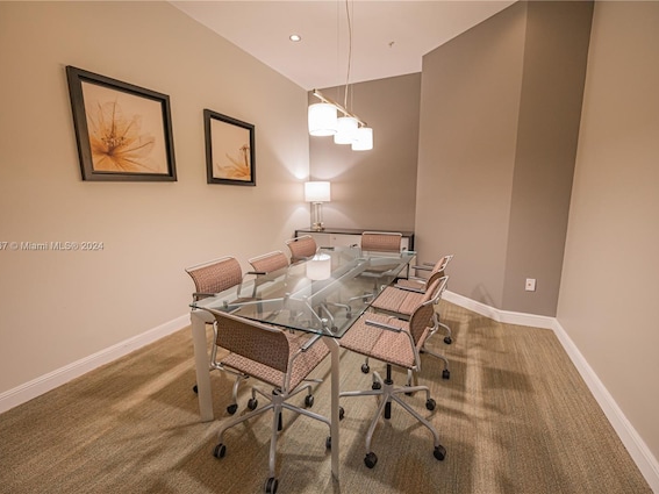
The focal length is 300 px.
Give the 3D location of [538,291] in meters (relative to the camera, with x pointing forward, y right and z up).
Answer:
(2.84, 1.98, -0.42)

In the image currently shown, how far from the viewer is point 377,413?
5.24ft

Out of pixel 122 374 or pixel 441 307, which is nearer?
pixel 122 374

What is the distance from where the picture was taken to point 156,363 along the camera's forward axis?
2300 mm

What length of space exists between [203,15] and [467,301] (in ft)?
12.6

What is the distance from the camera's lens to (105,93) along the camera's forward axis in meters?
2.07

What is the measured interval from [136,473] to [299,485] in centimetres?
78

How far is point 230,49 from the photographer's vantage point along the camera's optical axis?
10.1 ft

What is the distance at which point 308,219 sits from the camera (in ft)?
15.8

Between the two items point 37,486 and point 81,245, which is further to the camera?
point 81,245

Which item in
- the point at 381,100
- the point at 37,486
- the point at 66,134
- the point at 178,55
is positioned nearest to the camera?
the point at 37,486

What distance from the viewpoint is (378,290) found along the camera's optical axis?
1998mm

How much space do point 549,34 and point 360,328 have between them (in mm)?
2893

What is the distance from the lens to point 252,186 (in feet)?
11.7

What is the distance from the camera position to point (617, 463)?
1.48m

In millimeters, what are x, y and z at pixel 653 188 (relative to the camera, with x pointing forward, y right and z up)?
(1526, 1644, 295)

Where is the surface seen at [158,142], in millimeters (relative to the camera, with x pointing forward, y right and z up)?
(2455, -1425, 871)

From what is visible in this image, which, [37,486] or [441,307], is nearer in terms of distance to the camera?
[37,486]

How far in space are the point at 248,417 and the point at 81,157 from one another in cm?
198

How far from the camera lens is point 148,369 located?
2225 mm

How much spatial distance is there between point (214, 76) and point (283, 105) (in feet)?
3.90

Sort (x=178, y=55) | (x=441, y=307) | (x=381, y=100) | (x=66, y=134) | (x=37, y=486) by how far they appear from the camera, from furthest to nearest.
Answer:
(x=381, y=100) → (x=441, y=307) → (x=178, y=55) → (x=66, y=134) → (x=37, y=486)

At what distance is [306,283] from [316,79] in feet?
10.5
